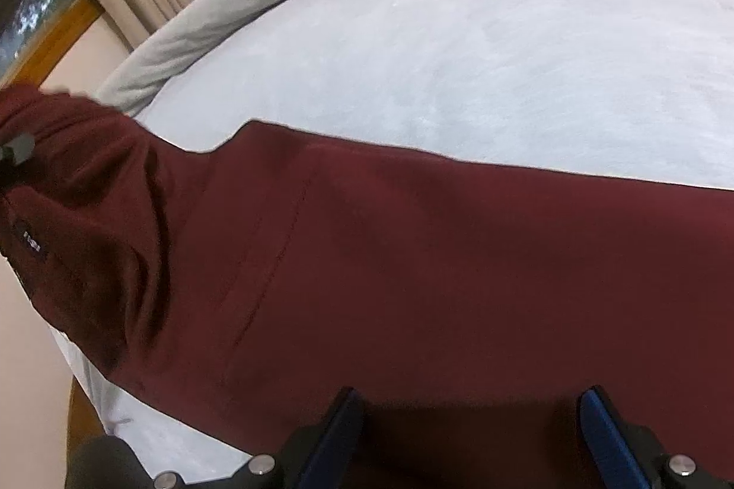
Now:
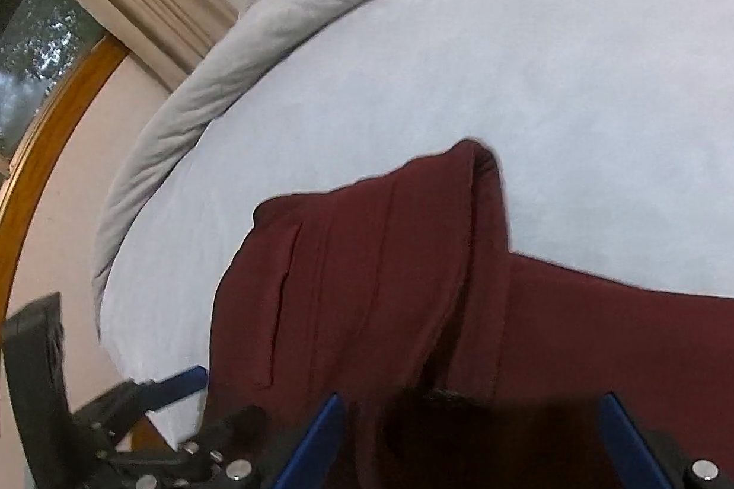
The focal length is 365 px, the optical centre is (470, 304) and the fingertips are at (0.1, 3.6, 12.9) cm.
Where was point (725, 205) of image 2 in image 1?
[685, 138]
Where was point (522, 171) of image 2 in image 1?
[478, 102]
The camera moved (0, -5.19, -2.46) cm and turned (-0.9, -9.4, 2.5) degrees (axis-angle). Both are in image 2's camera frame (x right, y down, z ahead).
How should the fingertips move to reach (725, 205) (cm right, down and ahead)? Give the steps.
Same point in image 1: (685, 138)
Lens distortion: too large to triangulate
Depth ≈ 18.2 cm
Right of the camera ≈ 16.0 cm
Down from the camera ≈ -6.2 cm
Offset = (right, down, depth) − fingertips = (16.0, -6.2, 18.2) − (0.1, 3.6, 12.9) = (15.9, -9.8, 5.3) cm
Is that point where the fingertips would close? no
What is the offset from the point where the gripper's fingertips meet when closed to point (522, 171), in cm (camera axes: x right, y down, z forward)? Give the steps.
Same point in image 1: (478, 102)
Lens distortion: too large to triangulate
Depth ≈ 24.7 cm
Right of the camera ≈ 3.7 cm
Down from the camera ≈ -9.5 cm
Offset = (right, down, depth) − fingertips = (3.7, -9.5, 24.7) − (0.1, 3.6, 12.9) = (3.6, -13.1, 11.8) cm
Is that point where the fingertips would close? no
